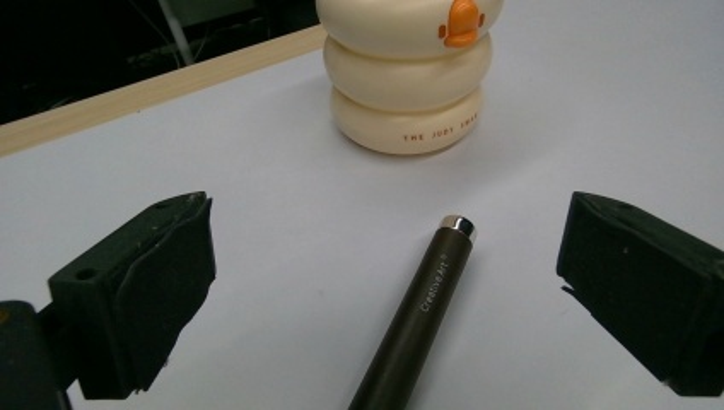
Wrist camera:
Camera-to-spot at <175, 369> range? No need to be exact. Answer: 16 centimeters
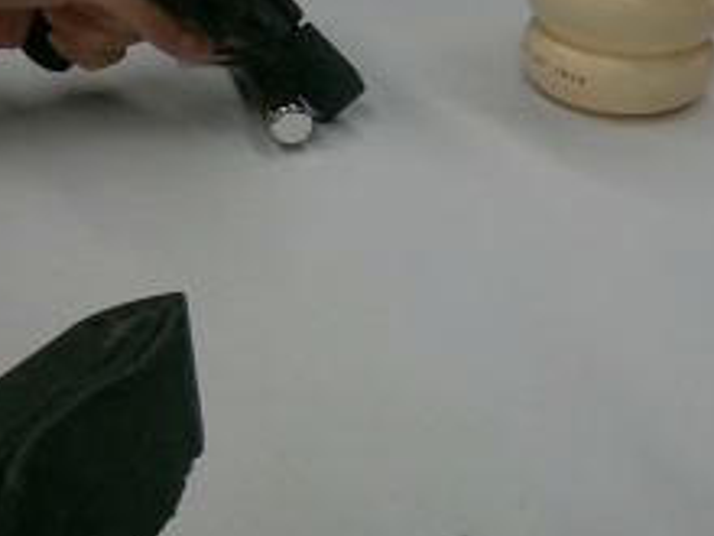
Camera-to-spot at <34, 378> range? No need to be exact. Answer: 7 centimeters
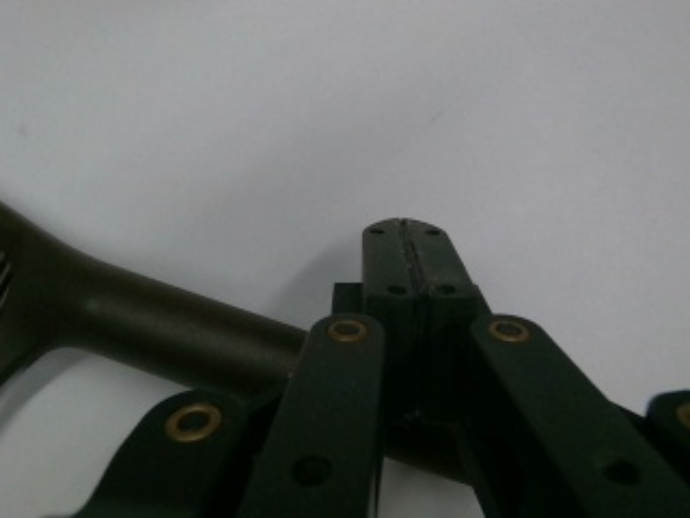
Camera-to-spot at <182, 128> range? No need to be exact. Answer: 13 centimeters
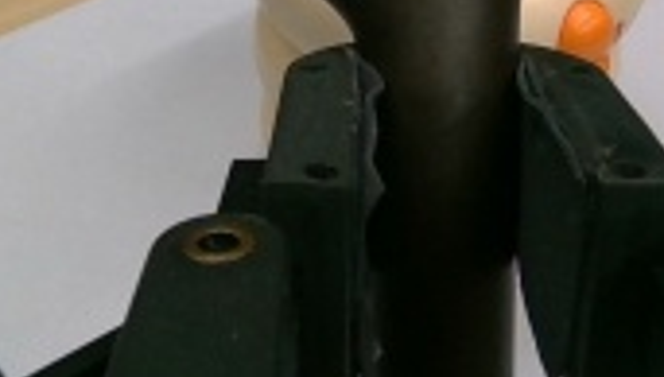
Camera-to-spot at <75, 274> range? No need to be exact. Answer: 25 centimeters
